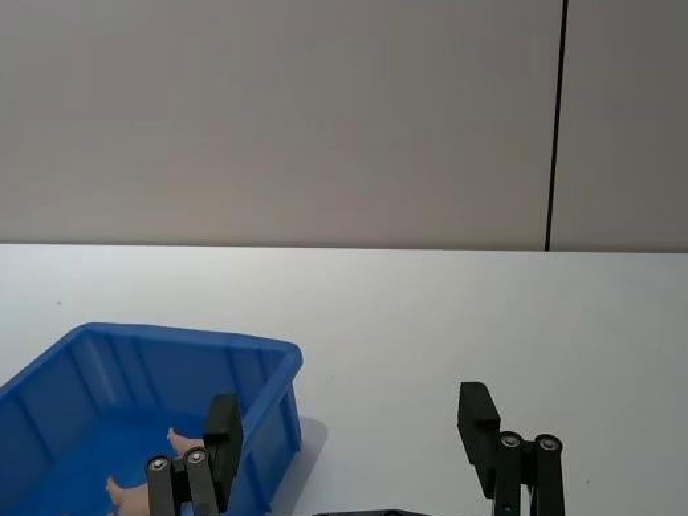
Can the camera see the box right now?
Yes.
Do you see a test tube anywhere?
No.
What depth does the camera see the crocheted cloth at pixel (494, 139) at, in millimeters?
No crocheted cloth in view, so I can't say.
